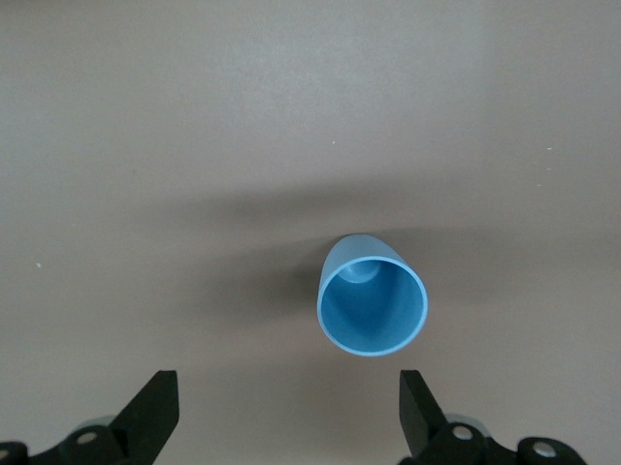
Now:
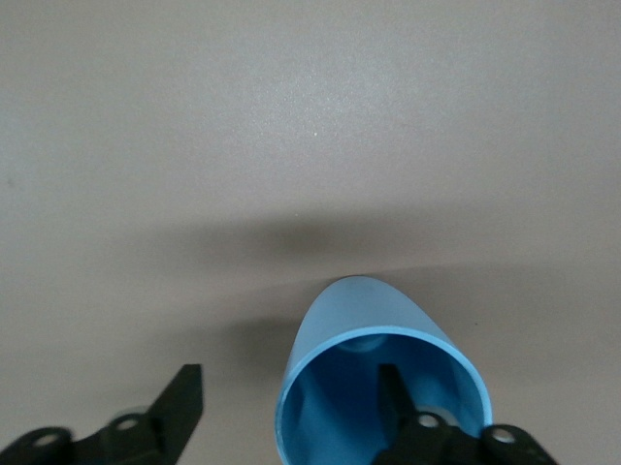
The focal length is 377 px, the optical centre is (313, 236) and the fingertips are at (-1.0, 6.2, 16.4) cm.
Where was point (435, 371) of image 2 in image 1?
[404, 283]
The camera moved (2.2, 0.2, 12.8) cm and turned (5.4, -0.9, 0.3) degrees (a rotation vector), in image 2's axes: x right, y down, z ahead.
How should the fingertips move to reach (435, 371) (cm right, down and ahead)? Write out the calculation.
Same point in image 1: (404, 283)
Lens distortion: small
With the camera's turn undone = (404, 283) rotated by (-5.4, 0.9, -0.3) degrees = (412, 319)
Shift in y = 319 - 371 = -52 px
Pixels from centre = 319 - 236 = 83 px
Depth = (focal length · move down - pixels from centre · move ahead) / shift = (377 · 0.2 - 83 · 12.8) / (-52) = (75.4 - 1062.4) / (-52) = -987 / (-52) = 19.0 cm
Right of the camera = (x - centre x) · depth / focal length = (435 - 313) · 19.0 / 377 = 6.1 cm
Down from the camera = (y - centre y) · depth / focal length = (371 - 236) · 19.0 / 377 = 6.8 cm
Offset = (right, down, depth) - fingertips = (6.1, 6.8, 19.0) - (-1.0, 6.2, 16.4) = (7.1, 0.6, 2.6) cm
Between the fingers? no
